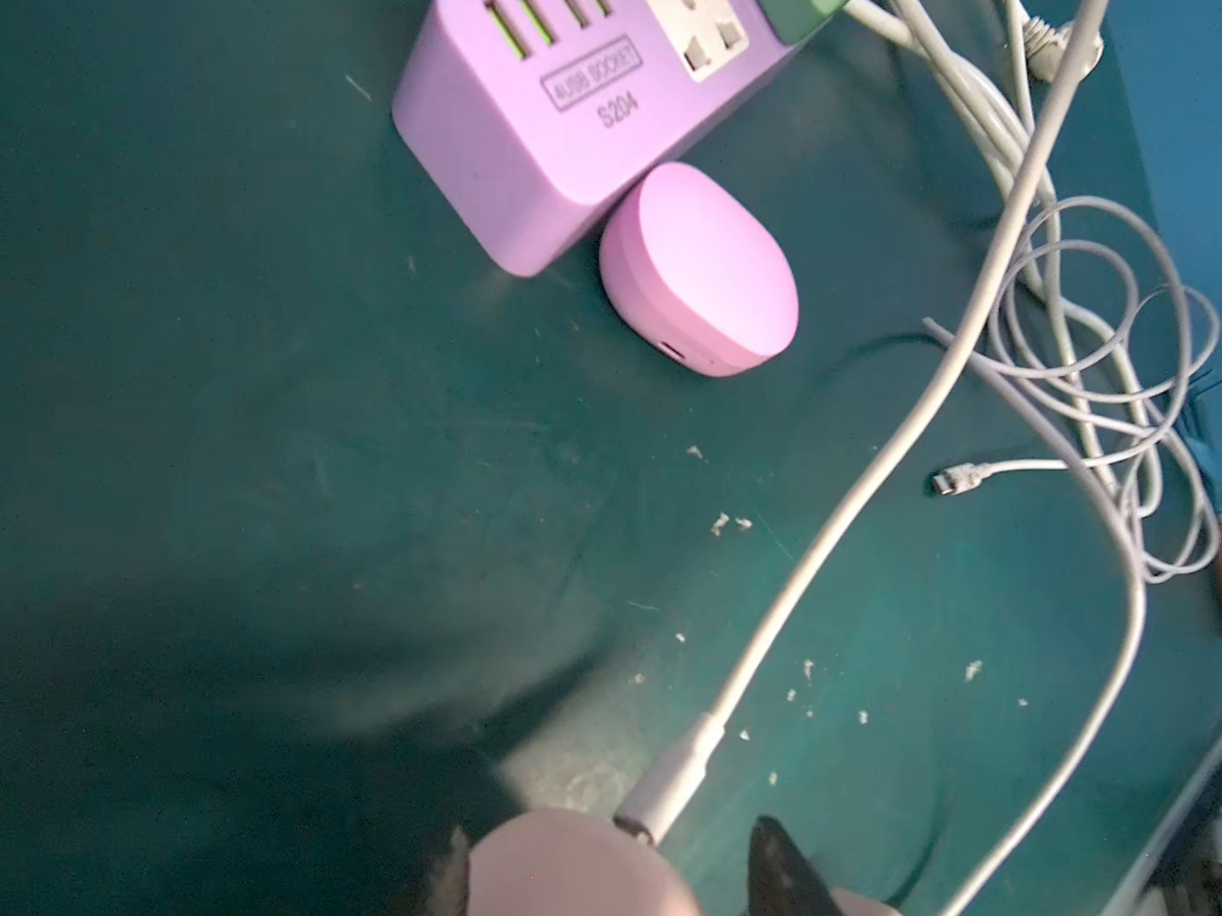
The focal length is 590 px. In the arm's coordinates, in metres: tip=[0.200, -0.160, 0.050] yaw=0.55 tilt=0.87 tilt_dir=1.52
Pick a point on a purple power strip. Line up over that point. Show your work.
Purple power strip: at (551, 125)
Spot straight below the gripper: (608, 833)
Gap right in the image ≈ -0.009 m
Gap up in the image ≈ 0.124 m
Image right, in the arm's axes = (cos(yaw), sin(yaw)) = (cos(0.55), sin(0.55)) = (0.853, 0.523)
Image up, in the arm's axes = (-sin(yaw), cos(yaw)) = (-0.523, 0.853)
Move = gap right × image right + gap up × image up = -0.009 × (0.853, 0.523) + 0.124 × (-0.523, 0.853) = (-0.073, 0.101) m
New position = tip + move = (0.200, -0.160) + (-0.073, 0.101) = (0.127, -0.059) m
Distance to move = √((-0.073)² + 0.101²) = 0.125 m
Lined up before moving (within 0.02 m)? 0.125 ≥ 0.02, so no
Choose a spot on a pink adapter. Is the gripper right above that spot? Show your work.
Pink adapter: at (581, 893)
Spot straight below the gripper: (608, 833)
Gap right in the image ≈ -0.008 m
Gap up in the image ≈ -0.005 m
Image right, in the arm's axes = (cos(yaw), sin(yaw)) = (cos(0.55), sin(0.55)) = (0.853, 0.523)
Image up, in the arm's axes = (-sin(yaw), cos(yaw)) = (-0.523, 0.853)
Move = gap right × image right + gap up × image up = -0.008 × (0.853, 0.523) + (-0.005) × (-0.523, 0.853) = (-0.004, -0.008) m
New position = tip + move = (0.200, -0.160) + (-0.004, -0.008) = (0.196, -0.168) m
Distance to move = √((-0.004)² + (-0.008)²) = 0.009 m
Lined up (within 0.02 m)? 0.009 < 0.02, so yes
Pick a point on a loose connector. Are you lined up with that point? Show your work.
Loose connector: at (953, 479)
Spot straight below the gripper: (608, 833)
Gap right in the image ≈ 0.195 m
Gap up in the image ≈ 0.087 m
Image right, in the arm's axes = (cos(yaw), sin(yaw)) = (cos(0.55), sin(0.55)) = (0.853, 0.523)
Image up, in the arm's axes = (-sin(yaw), cos(yaw)) = (-0.523, 0.853)
Move = gap right × image right + gap up × image up = 0.195 × (0.853, 0.523) + 0.087 × (-0.523, 0.853) = (0.121, 0.176) m
New position = tip + move = (0.200, -0.160) + (0.121, 0.176) = (0.321, 0.016) m
Distance to move = √(0.121² + 0.176²) = 0.214 m
Lined up (within 0.02 m)? 0.214 ≥ 0.02, so no
